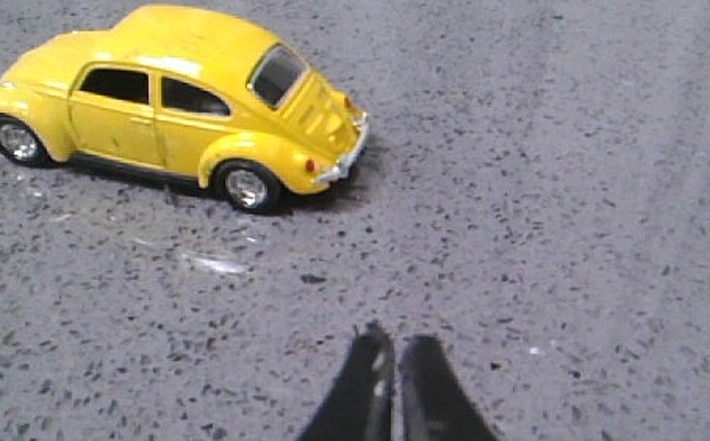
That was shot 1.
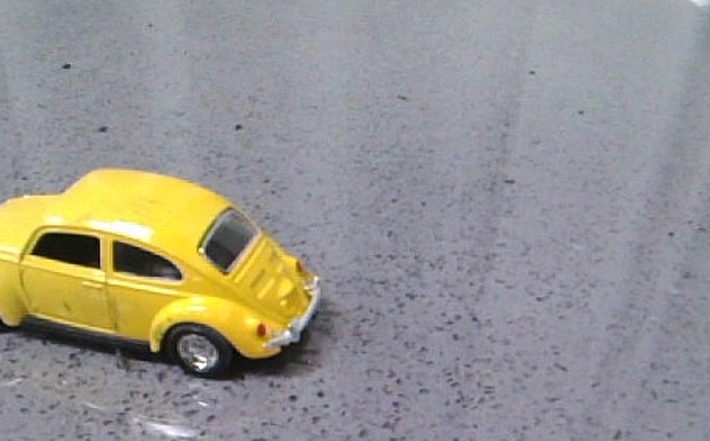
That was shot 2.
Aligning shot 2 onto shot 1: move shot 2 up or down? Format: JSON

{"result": "up"}

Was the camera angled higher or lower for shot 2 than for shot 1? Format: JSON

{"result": "higher"}

